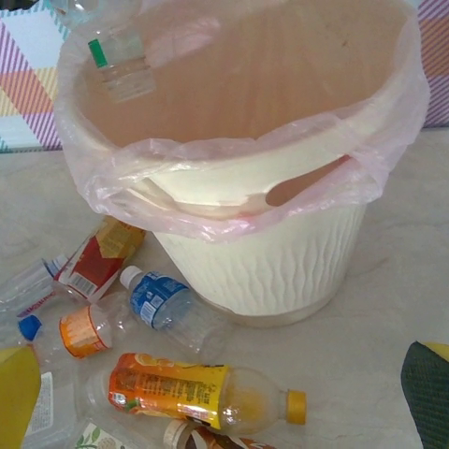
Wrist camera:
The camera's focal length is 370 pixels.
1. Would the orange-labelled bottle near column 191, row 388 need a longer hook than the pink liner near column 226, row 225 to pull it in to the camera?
yes
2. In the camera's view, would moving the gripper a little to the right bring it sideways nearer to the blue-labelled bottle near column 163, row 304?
no
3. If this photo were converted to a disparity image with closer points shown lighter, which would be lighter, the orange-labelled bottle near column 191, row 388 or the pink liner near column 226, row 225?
the pink liner
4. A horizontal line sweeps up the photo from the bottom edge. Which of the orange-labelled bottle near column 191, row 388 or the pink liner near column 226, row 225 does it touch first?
the orange-labelled bottle
